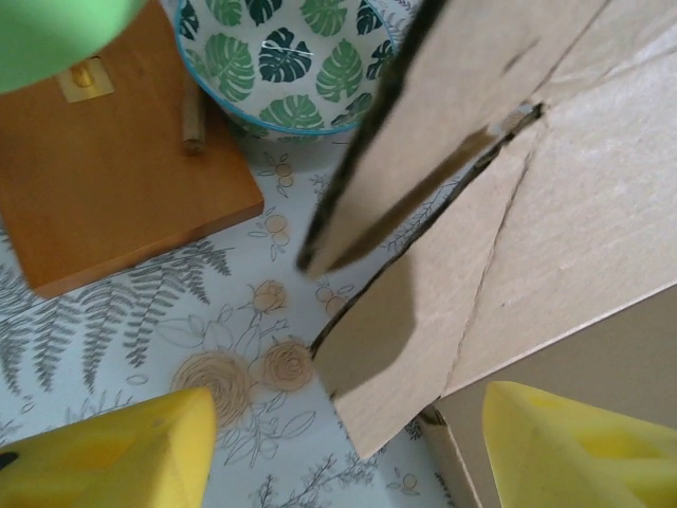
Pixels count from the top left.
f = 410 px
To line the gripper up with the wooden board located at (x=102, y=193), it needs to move 13 cm to the left.
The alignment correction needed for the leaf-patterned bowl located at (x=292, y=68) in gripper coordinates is 4 cm to the left and 6 cm up.
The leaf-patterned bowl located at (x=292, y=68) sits 24 cm from the gripper's fingertips.
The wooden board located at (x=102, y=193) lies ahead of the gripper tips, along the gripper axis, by 13 cm.
